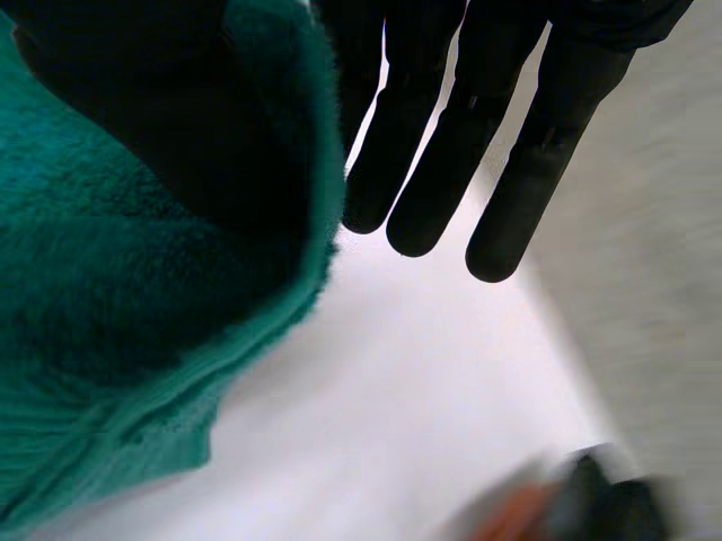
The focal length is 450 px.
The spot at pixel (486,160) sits 62.1 centimeters from the camera.
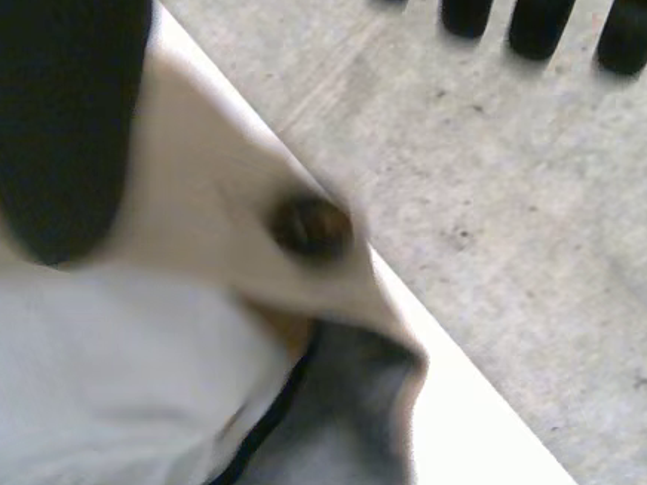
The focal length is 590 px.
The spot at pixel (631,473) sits 50.2 centimeters from the camera.
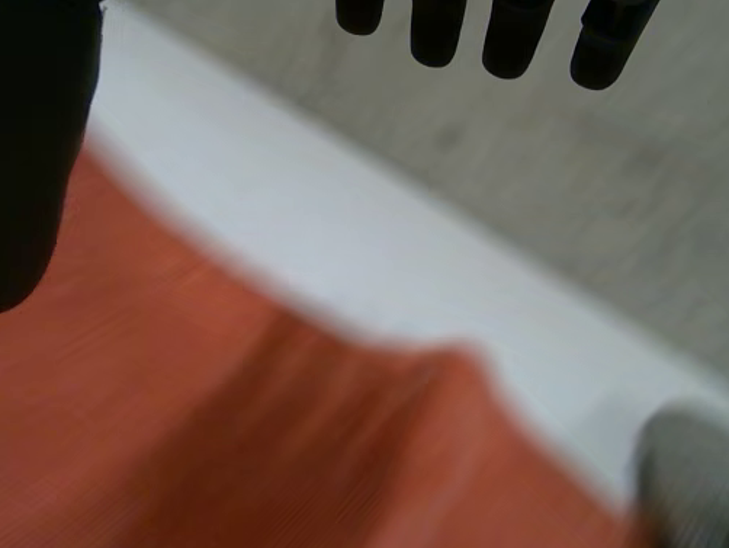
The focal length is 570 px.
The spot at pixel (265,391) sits 29.9 centimeters from the camera.
